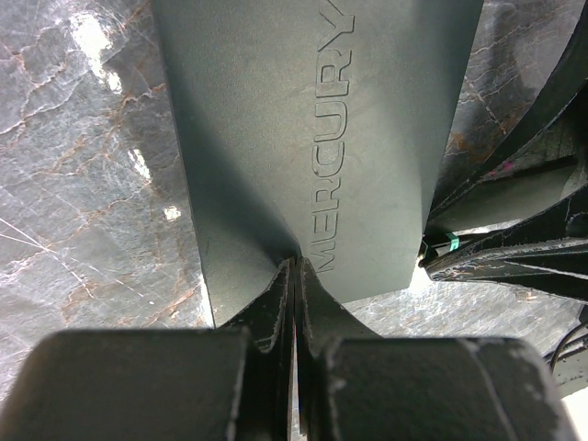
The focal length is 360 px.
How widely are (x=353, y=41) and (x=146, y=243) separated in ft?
0.369

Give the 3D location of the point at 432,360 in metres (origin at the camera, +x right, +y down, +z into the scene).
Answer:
(0.012, 0.013, 0.032)

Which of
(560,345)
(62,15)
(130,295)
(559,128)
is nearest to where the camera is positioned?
(62,15)

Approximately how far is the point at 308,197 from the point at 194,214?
0.041 meters

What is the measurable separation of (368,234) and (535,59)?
0.111m

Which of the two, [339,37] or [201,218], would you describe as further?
[201,218]

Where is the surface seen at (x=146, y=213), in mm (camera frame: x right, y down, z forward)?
(-62, -3, 145)

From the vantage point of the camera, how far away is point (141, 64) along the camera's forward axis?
4.54 inches

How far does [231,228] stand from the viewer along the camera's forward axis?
132mm

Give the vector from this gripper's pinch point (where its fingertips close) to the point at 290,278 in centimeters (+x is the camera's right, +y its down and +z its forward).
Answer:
(-0.1, 0.1, -2.6)

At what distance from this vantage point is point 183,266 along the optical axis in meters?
0.166

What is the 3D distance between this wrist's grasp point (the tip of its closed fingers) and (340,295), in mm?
36

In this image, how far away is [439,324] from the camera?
270 millimetres

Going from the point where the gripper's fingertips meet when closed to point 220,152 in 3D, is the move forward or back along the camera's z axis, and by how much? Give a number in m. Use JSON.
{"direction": "back", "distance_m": 0.033}

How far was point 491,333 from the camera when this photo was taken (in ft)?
1.011

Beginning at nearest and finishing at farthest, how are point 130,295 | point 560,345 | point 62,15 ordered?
point 62,15, point 130,295, point 560,345

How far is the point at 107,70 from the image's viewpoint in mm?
113

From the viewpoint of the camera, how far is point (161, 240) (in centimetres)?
15.5

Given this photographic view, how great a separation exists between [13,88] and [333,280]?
135 millimetres

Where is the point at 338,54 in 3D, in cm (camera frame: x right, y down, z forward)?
(1.2, -5.0, 10.8)

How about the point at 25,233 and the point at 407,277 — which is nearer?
the point at 25,233

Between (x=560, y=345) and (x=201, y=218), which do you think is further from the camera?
(x=560, y=345)

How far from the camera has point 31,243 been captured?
0.451ft

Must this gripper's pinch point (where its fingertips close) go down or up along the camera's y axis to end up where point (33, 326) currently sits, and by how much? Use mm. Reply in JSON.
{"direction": "down", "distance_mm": 28}

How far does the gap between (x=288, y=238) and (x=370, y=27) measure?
7.8 centimetres

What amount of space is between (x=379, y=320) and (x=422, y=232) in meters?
0.098

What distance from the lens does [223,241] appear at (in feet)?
0.440
